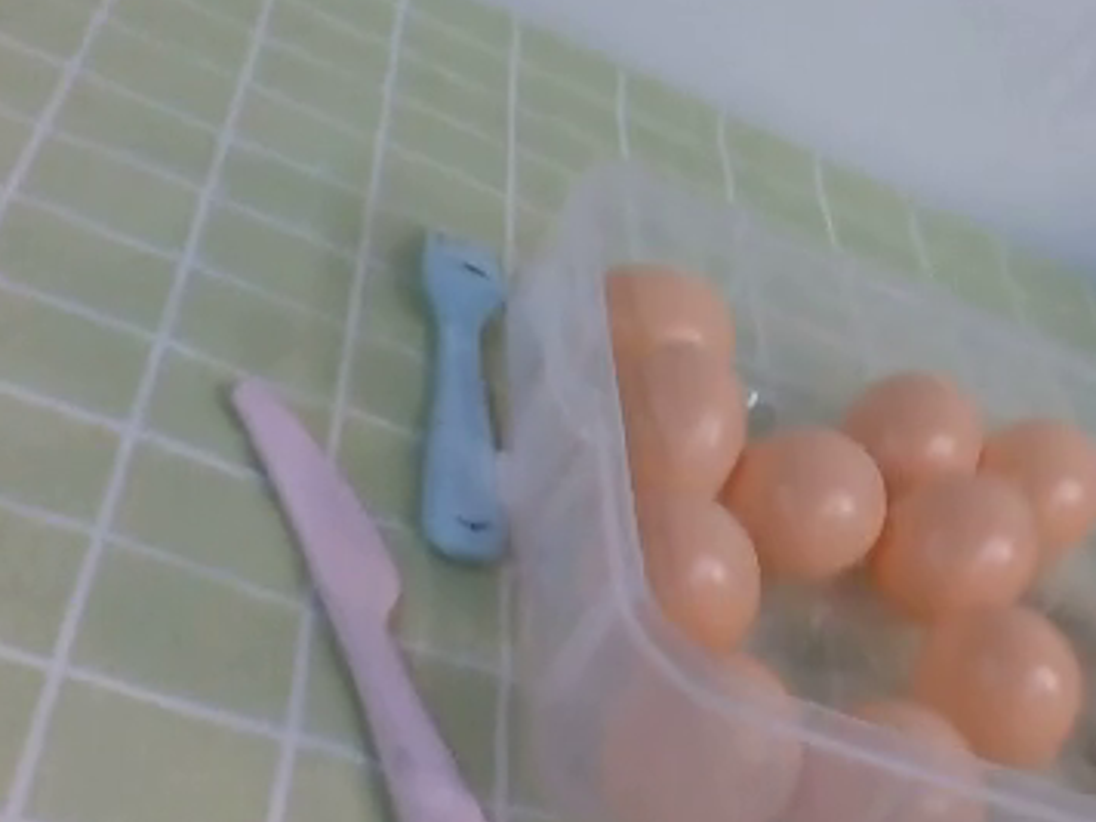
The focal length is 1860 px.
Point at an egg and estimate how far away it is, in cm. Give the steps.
Pixel: (808, 500)
Edges: (772, 434), (848, 565)
Apparent size = sqrt((848 - 772)**2 + (565 - 434)**2) = 151 px
Real size ~ 4.0 cm
Depth = focal length * real size / apparent size = 1860 * 4.0 / 151 = 49.3 cm
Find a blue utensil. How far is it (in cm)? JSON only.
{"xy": [460, 272], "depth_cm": 53.6}
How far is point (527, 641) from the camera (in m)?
0.404
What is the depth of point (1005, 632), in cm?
48.2
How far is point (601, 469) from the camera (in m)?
0.390
